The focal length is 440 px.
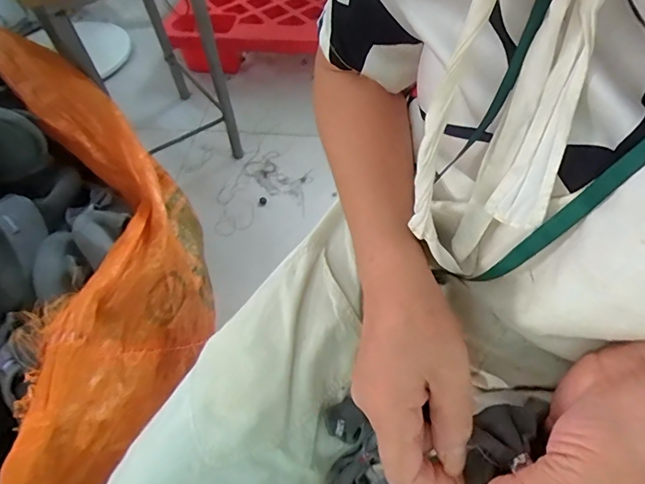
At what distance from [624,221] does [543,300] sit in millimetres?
74

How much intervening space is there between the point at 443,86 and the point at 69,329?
432 millimetres

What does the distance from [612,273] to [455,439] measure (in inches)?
5.19

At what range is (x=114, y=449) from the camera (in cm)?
49.5

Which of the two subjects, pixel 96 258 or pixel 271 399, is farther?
pixel 96 258

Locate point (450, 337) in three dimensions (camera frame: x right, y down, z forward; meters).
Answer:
(0.075, 0.054, 0.261)

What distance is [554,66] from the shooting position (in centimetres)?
17.3

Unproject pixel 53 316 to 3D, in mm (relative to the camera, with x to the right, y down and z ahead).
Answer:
(-278, 74, 481)

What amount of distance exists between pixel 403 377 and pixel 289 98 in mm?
1102

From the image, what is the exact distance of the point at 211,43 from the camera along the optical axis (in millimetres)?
913

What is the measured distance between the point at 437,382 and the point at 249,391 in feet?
0.509

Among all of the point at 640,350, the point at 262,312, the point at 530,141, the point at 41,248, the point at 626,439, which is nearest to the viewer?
the point at 530,141

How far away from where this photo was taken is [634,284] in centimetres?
19.5

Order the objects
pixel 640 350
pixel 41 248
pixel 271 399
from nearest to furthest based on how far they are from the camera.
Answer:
pixel 640 350 < pixel 271 399 < pixel 41 248

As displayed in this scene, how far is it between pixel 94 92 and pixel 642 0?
75.6 cm

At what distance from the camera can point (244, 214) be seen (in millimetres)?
1017

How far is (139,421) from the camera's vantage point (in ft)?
1.700

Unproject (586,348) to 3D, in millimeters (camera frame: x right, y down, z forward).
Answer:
(163, 65, 274)

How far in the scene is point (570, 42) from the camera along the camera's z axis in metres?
0.166

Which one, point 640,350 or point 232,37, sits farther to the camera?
point 232,37

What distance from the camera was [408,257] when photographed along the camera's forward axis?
279 millimetres

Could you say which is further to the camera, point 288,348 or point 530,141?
point 288,348

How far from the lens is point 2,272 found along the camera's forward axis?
0.602 meters
